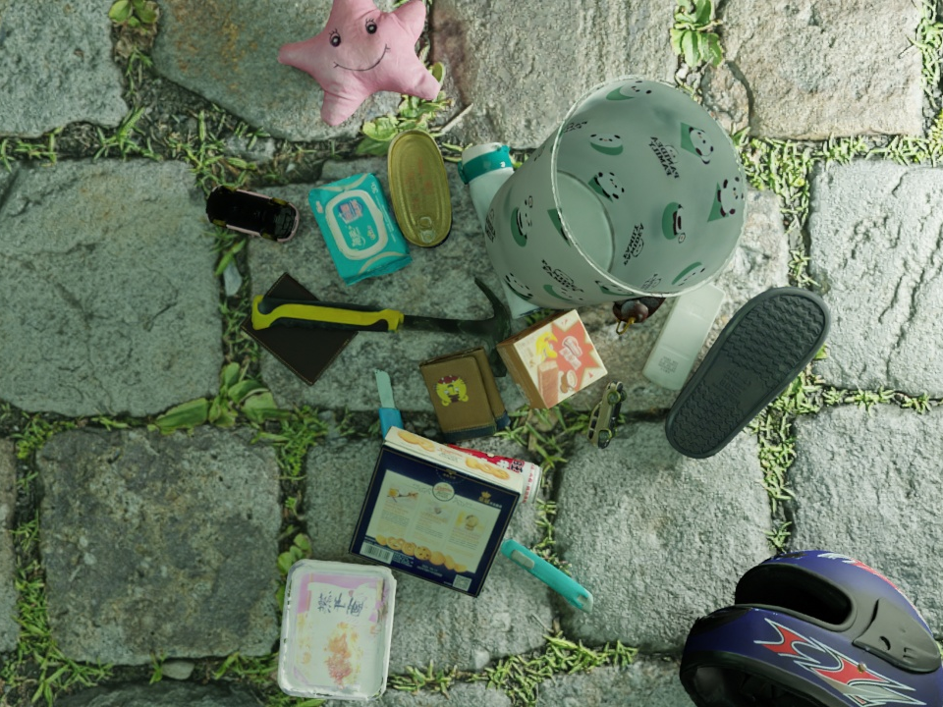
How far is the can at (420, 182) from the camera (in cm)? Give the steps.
Opposite edges: (409, 130), (429, 248)
True span ≈ 15.2 cm
Span in the image = √((429 - 409)² + (248 - 130)²) = 120 px
Focal length ≈ 900 px
Depth = focal length × true span / span in the image = 900 × 15.2 / 120 = 114.0 cm
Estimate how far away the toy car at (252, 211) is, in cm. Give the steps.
Opposite edges: (206, 202), (297, 225)
True span ≈ 12.0 cm
Span in the image = √((297 - 206)² + (225 - 202)²) = 94 px
Depth = focal length × true span / span in the image = 900 × 12.0 / 94 = 114.9 cm
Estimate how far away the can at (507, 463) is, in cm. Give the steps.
Opposite edges: (453, 444), (530, 502)
True span ≈ 12.4 cm
Span in the image = √((530 - 453)² + (502 - 444)²) = 96 px
Depth = focal length × true span / span in the image = 900 × 12.4 / 96 = 116.2 cm
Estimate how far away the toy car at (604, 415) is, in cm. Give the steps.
Opposite edges: (617, 381), (597, 447)
True span ≈ 9.0 cm
Span in the image = √((617 - 597)² + (447 - 381)²) = 69 px
Depth = focal length × true span / span in the image = 900 × 9.0 / 69 = 117.4 cm
